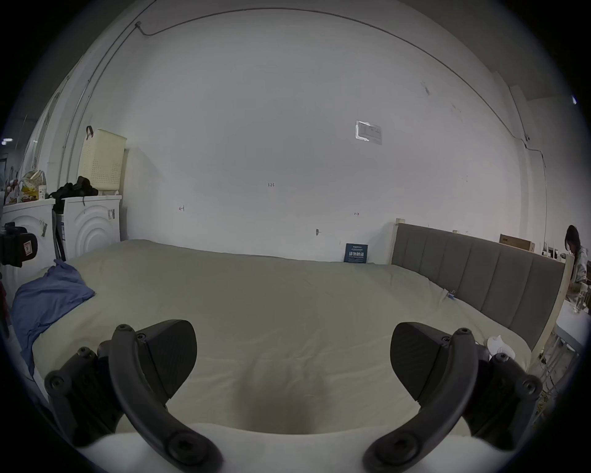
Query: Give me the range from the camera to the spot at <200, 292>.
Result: 0.552 m
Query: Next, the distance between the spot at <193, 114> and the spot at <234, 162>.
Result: 0.625 m
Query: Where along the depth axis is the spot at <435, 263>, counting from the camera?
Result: 0.781 m
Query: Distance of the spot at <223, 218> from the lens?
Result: 1.149 m
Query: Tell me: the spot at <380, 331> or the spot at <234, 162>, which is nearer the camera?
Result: The spot at <380, 331>
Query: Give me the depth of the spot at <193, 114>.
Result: 1.028 m
